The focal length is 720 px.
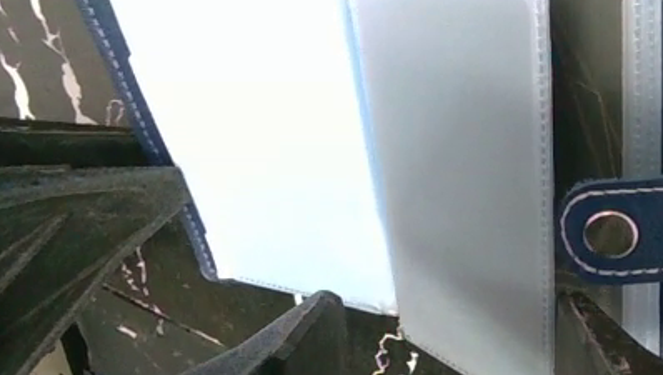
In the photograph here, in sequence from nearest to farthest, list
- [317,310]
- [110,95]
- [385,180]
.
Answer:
[317,310], [385,180], [110,95]

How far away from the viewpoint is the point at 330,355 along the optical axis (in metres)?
0.14

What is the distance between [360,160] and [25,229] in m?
0.09

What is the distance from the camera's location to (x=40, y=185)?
0.628 feet

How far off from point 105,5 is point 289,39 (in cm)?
5.3

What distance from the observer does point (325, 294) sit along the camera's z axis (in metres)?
0.14

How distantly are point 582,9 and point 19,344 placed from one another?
0.545 feet

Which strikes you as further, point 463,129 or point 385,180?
point 385,180

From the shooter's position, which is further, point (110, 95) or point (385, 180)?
point (110, 95)

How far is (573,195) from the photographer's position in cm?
12.3

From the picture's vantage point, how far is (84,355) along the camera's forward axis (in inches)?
14.56

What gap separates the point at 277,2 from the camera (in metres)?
0.17

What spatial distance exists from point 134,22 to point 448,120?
8.9 centimetres

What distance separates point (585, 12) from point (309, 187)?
0.09 m

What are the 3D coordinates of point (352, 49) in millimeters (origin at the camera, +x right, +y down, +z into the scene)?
(5, -31, 166)

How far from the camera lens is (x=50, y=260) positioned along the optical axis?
20.7cm

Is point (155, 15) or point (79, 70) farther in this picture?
point (79, 70)

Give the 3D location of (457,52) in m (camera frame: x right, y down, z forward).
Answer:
(0.025, -0.027, 0.143)

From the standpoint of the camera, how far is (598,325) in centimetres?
11.1

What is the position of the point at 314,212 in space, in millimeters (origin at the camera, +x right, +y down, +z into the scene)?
(-4, 7, 196)

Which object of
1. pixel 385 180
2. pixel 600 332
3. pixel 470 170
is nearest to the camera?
pixel 600 332

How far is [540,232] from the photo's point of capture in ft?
0.47
